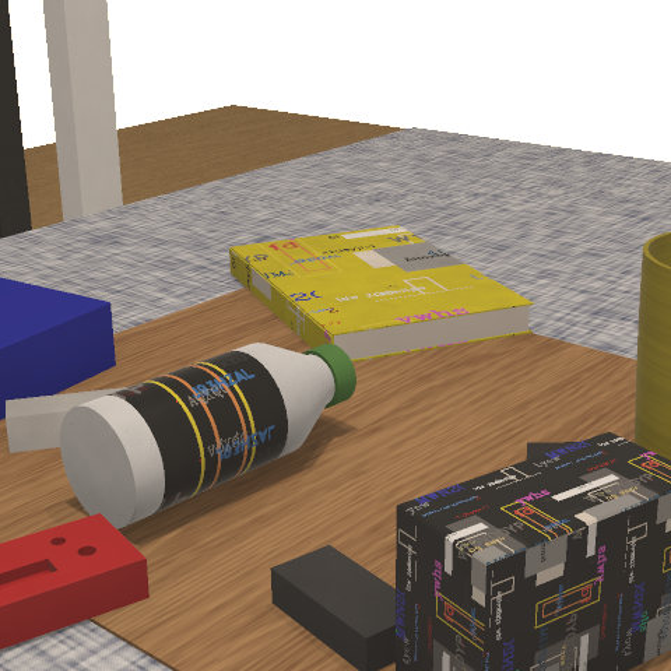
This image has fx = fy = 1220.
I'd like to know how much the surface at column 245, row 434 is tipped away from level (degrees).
82
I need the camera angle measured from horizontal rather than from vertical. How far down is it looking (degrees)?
21
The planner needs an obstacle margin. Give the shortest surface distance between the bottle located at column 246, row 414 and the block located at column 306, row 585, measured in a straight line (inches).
2.8
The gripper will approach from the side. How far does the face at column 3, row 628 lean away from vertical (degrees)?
0
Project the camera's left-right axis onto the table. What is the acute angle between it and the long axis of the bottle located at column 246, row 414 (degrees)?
46
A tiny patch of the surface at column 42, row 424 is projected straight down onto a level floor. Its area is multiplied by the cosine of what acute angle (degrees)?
90
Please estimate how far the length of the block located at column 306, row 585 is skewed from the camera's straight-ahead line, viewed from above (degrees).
37
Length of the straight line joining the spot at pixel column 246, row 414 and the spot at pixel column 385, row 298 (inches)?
8.8
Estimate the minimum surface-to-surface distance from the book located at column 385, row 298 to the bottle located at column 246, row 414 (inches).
2.6
